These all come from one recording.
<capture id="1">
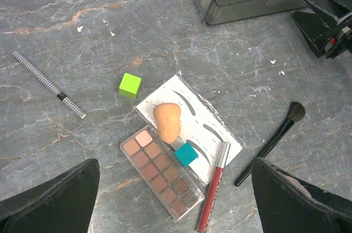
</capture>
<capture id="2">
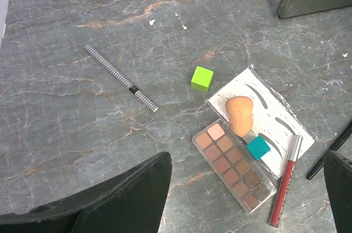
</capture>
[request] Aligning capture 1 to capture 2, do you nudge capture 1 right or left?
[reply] Right
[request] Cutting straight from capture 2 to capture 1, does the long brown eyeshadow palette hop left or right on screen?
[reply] Left
